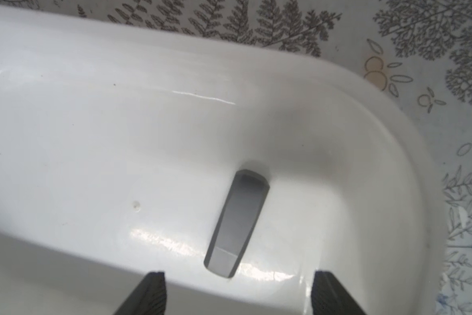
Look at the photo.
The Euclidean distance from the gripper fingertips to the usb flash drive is 1.9 inches.
